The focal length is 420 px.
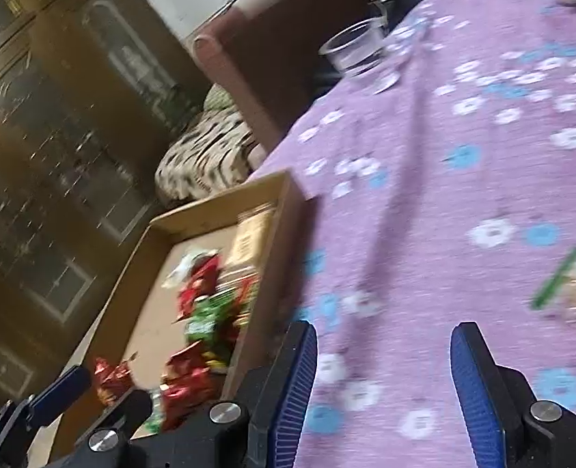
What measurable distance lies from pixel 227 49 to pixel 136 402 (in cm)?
129.0

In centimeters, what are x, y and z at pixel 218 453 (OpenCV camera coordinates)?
(-1.5, 4.0, 7.0)

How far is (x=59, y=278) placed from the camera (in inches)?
109.93

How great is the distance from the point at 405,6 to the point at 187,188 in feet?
5.376

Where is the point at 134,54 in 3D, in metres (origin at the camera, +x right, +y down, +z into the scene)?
(-1.290, -1.391, 3.016)

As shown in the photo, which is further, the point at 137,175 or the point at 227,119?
the point at 137,175

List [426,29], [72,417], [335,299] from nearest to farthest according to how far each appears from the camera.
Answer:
[335,299]
[72,417]
[426,29]

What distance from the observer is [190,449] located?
7.1 cm

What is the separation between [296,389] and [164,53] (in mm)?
3577

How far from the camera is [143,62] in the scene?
307.3 cm

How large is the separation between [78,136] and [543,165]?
10.524 ft

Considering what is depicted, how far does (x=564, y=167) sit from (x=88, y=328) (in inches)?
129.33

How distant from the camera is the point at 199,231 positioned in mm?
459

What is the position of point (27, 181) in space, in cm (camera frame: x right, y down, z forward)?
(-191.1, -35.1, 260.6)

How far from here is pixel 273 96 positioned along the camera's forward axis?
4.653 ft

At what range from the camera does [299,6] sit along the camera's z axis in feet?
4.524

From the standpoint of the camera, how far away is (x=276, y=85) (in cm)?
141.0

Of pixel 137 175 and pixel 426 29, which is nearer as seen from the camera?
pixel 426 29

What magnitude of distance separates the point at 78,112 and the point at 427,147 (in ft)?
10.273

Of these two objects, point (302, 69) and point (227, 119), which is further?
point (227, 119)

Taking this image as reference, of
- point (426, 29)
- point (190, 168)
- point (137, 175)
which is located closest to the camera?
point (426, 29)

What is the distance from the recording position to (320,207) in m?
0.373

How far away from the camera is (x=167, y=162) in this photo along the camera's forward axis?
2.682 metres
